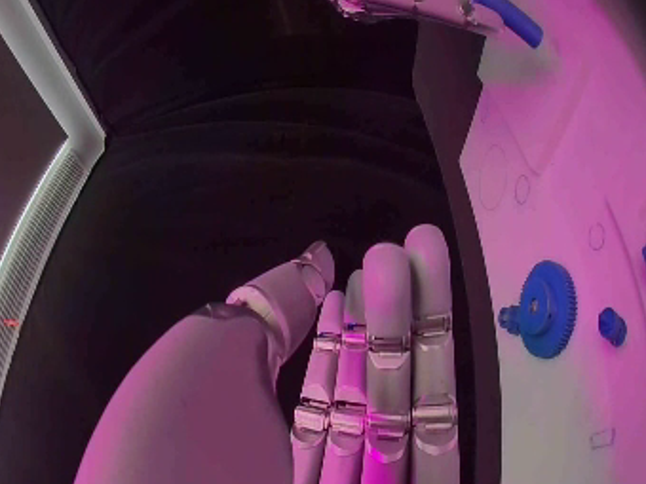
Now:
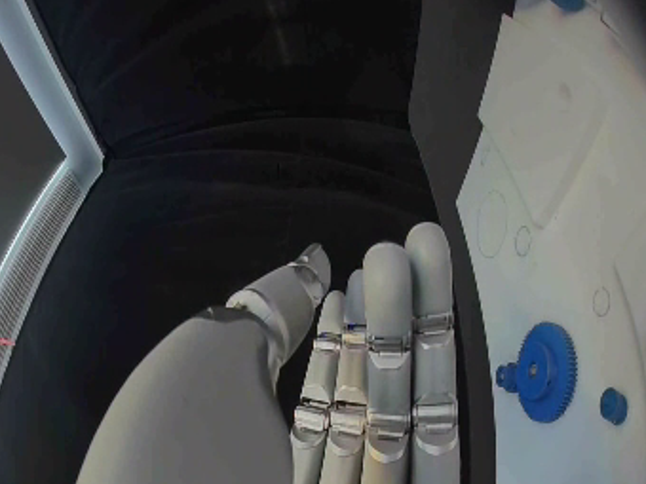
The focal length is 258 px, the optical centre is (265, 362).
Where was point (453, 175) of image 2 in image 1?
[454, 135]
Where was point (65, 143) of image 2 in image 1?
[66, 123]
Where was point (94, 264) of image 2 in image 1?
[99, 240]
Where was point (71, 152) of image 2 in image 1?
[72, 132]
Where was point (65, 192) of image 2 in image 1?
[68, 171]
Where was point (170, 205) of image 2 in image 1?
[174, 178]
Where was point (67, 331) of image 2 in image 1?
[75, 307]
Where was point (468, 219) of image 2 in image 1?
[470, 175]
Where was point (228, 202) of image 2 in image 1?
[233, 171]
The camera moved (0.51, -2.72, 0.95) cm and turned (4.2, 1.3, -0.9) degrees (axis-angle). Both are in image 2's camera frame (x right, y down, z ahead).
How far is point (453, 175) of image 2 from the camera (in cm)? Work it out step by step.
Match in image 1: (454, 135)
Lens distortion: too large to triangulate
Depth by eye ~ 28.3 cm
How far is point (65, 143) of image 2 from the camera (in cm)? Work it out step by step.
Match in image 1: (66, 123)
Lens distortion: too large to triangulate
Depth by eye ~ 109.4 cm
